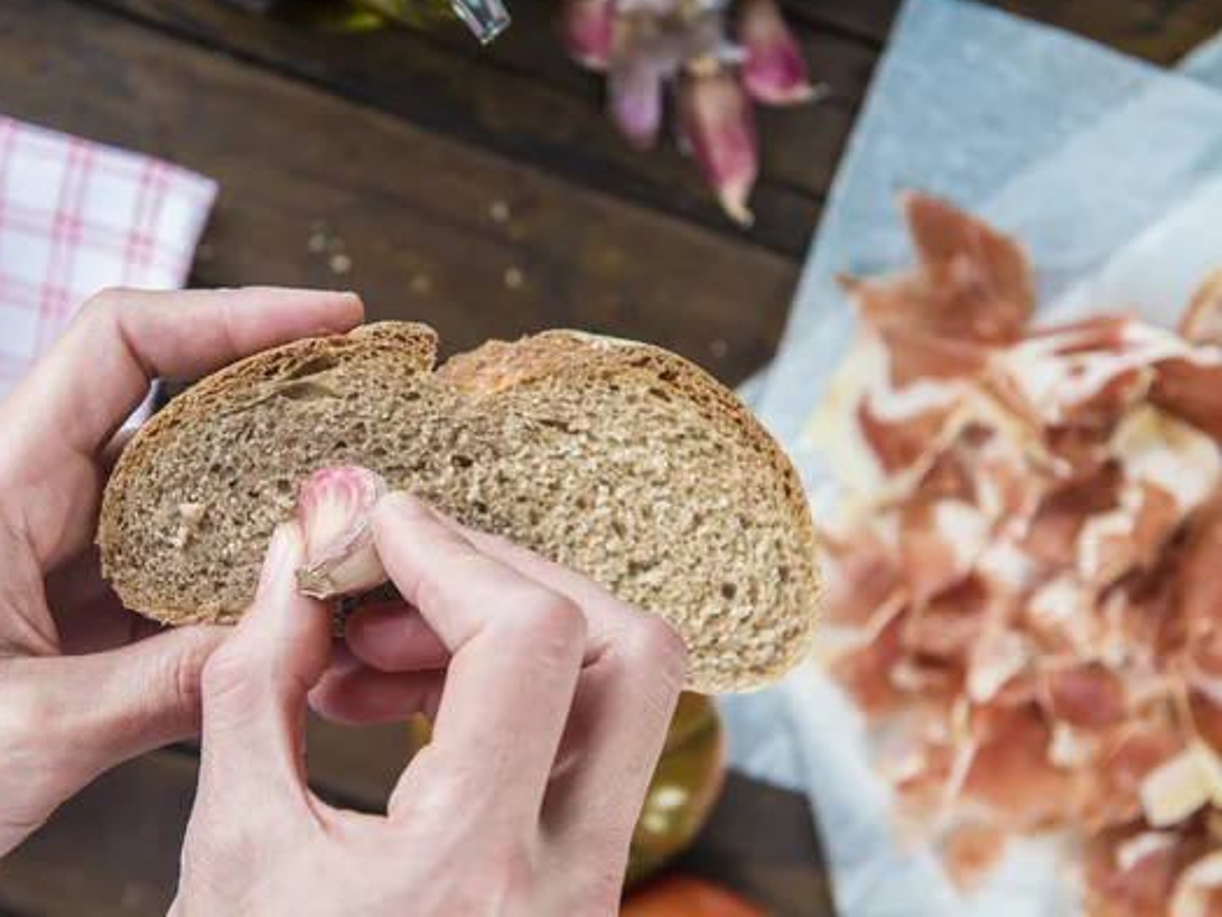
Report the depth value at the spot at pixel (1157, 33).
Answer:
50 cm
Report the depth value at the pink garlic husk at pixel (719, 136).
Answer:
49 cm
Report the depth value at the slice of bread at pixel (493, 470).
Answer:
36 cm
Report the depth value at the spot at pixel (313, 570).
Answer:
32 cm
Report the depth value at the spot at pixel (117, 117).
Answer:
47 cm
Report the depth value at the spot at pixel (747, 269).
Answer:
50 cm
